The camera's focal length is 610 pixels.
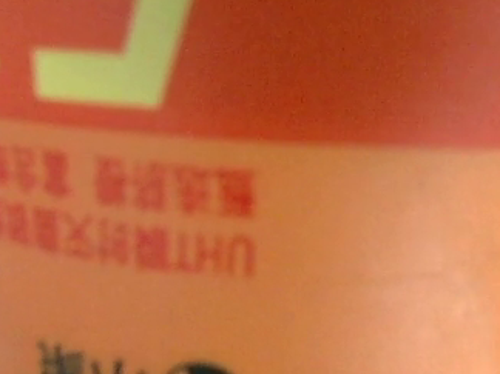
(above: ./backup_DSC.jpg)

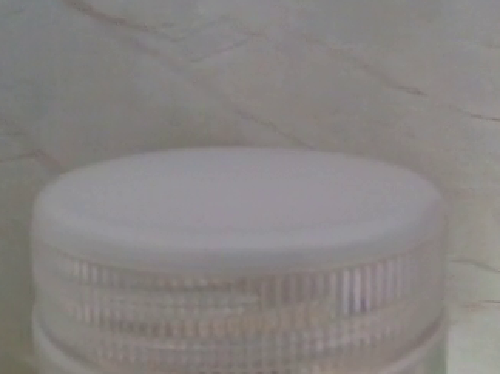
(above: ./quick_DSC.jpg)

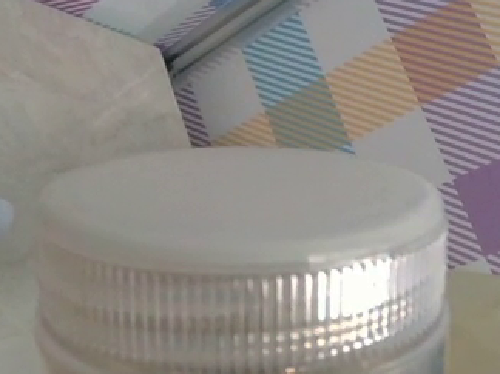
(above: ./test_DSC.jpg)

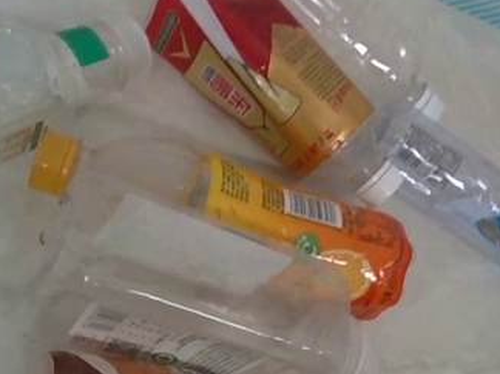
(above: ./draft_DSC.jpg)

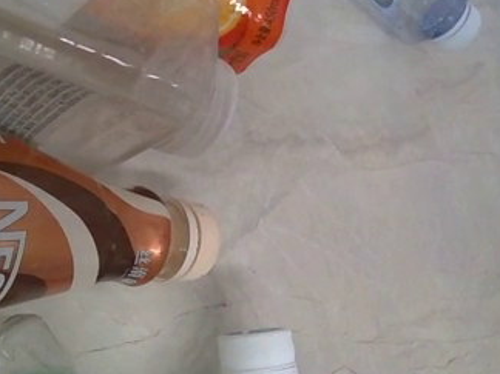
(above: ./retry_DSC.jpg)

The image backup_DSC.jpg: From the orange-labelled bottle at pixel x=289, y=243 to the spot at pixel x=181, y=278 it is 0.3 inches.
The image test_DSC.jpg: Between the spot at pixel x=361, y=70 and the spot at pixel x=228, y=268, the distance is 26.4 inches.
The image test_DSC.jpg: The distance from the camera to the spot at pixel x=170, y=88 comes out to 29.5 inches.
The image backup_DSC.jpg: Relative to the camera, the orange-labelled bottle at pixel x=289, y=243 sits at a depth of 1.6 inches.
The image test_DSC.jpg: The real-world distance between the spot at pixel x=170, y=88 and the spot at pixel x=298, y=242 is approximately 27.8 inches.
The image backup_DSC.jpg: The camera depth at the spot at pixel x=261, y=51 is 1.6 inches.
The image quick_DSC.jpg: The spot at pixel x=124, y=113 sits 3.3 inches from the camera.
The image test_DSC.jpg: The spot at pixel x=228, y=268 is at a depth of 2.4 inches.
